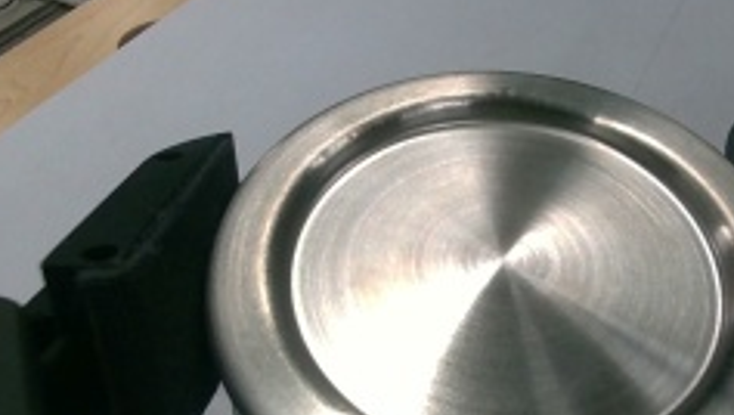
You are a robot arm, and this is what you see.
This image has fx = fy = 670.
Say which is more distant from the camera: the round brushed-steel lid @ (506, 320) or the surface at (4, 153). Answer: surface at (4, 153)
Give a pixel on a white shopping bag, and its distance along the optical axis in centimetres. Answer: No white shopping bag in this image
